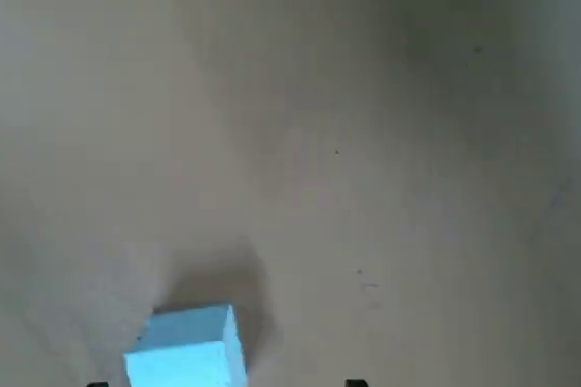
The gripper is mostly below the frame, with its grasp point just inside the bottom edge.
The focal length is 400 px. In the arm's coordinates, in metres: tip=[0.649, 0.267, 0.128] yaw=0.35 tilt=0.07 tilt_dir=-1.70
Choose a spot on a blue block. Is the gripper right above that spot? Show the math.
Blue block: pixel (186, 364)
Where the gripper would land: (246, 291)
Error right in the picture ≈ -0.032 m
Error up in the picture ≈ -0.027 m
Picture right, in the arm's axes = (cos(yaw), sin(yaw)) = (cos(0.35), sin(0.35)) = (0.939, 0.343)
Picture up, in the arm's axes = (-sin(yaw), cos(yaw)) = (-0.343, 0.939)
Move = error right × picture right + error up × picture up = -0.032 × (0.939, 0.343) + (-0.027) × (-0.343, 0.939) = (-0.021, -0.036) m
Goal = tip + move = (0.649, 0.267) + (-0.021, -0.036) = (0.628, 0.231) m
Distance to move = √((-0.021)² + (-0.036)²) = 0.042 m
Lined up (within 0.02 m)? 0.042 ≥ 0.02, so no
